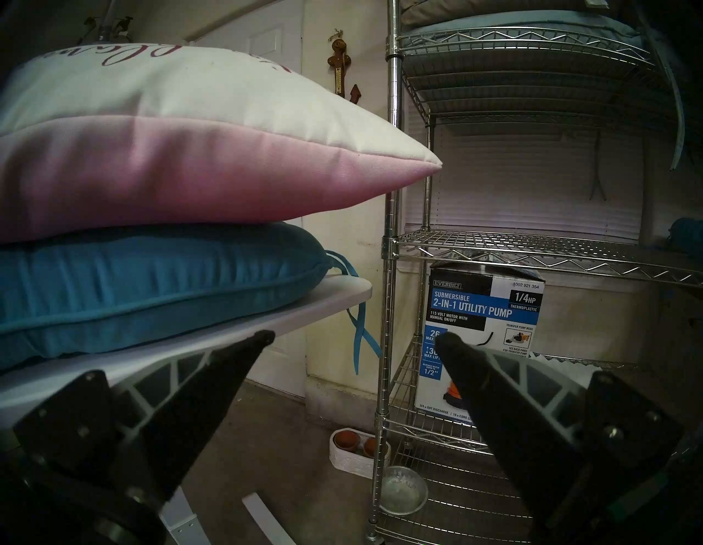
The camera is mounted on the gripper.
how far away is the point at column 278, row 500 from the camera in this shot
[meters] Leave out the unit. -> 0.871
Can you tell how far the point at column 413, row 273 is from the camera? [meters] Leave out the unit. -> 1.022
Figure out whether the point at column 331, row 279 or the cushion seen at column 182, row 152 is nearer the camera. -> cushion seen at column 182, row 152
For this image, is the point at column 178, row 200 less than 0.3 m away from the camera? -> yes
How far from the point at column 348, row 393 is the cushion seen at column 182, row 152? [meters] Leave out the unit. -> 1.270
